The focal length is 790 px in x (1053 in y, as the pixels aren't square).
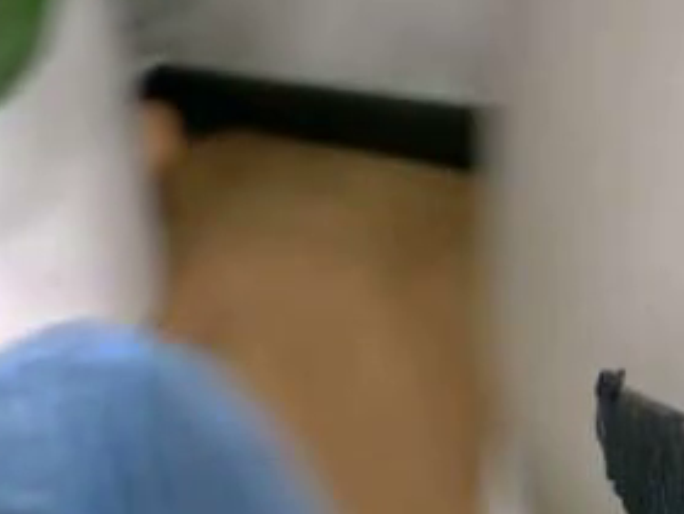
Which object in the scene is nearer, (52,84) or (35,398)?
(35,398)

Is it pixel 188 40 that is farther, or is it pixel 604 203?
pixel 188 40

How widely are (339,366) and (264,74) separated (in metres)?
0.398

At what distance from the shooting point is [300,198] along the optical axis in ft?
3.270

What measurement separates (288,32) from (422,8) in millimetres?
180

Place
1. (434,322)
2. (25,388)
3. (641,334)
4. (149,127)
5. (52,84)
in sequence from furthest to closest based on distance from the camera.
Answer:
(149,127) → (434,322) → (52,84) → (641,334) → (25,388)

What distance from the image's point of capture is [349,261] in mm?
904

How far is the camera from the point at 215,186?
1.038m

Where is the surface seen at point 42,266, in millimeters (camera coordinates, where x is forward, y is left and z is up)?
(715, 282, -4)

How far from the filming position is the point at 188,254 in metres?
0.949

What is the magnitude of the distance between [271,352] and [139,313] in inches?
5.94

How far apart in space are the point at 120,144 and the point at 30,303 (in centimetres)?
15.2

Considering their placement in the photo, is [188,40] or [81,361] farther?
[188,40]

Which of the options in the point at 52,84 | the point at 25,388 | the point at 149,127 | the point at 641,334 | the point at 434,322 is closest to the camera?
the point at 25,388

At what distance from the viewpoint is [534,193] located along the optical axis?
397mm

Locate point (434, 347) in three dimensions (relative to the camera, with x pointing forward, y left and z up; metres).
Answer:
(0.804, -0.087, -0.068)

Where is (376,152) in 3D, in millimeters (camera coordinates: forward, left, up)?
(1036, -38, 95)

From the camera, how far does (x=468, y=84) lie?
94.9cm

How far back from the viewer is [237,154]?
1.084 m

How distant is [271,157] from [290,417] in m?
0.379

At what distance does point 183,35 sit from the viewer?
3.651 feet

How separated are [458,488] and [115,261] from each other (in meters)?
0.375

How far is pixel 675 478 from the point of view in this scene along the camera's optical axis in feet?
0.360
